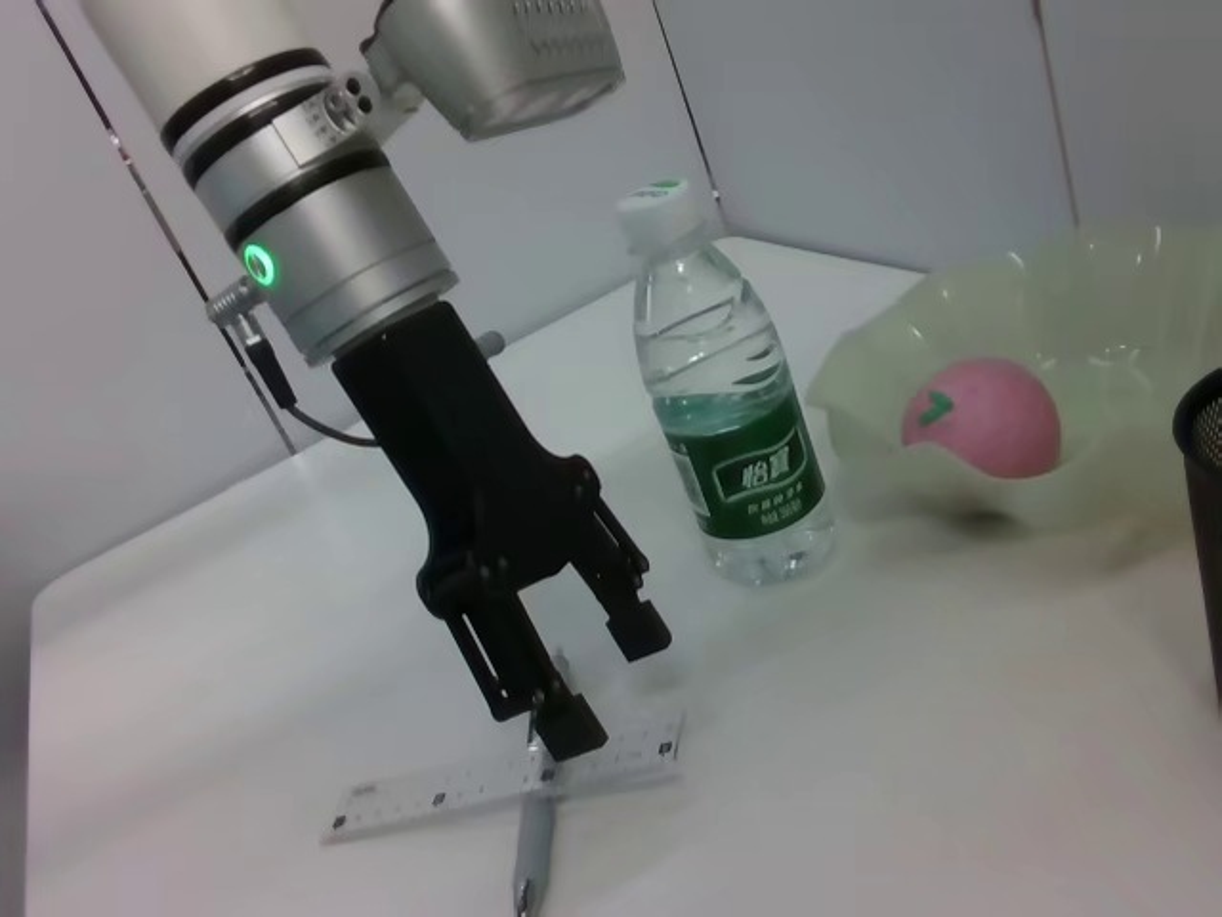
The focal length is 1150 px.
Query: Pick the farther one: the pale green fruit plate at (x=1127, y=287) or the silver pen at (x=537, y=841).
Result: The pale green fruit plate.
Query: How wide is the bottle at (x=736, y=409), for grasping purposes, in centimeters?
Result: Approximately 5.8 centimeters.
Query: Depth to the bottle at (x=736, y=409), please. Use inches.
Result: Approximately 18.6 inches.
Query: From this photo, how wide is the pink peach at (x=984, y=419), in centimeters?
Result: Approximately 5.9 centimeters.
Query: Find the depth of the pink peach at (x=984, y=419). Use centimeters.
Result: Approximately 47.5 centimeters.
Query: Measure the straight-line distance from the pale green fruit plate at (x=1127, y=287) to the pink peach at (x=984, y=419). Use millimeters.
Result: Approximately 145 millimeters.
